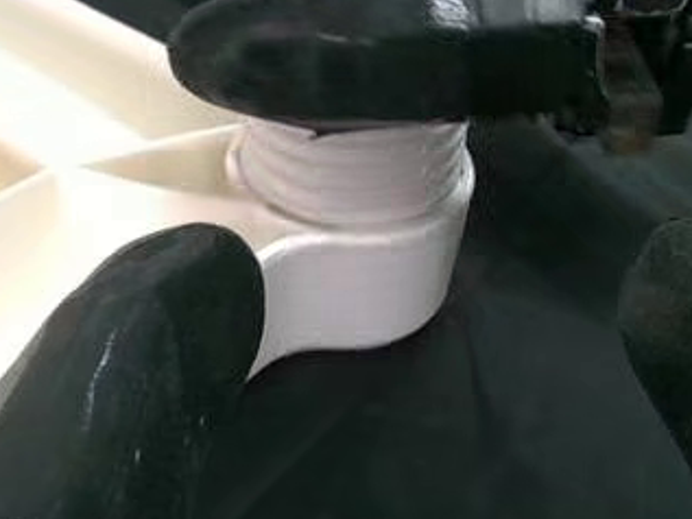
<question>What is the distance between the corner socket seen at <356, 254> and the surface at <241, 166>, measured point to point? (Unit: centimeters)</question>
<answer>2.8</answer>
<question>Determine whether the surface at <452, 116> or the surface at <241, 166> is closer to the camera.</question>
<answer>surface at <452, 116></answer>
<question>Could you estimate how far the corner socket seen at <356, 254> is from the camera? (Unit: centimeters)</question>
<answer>16.7</answer>
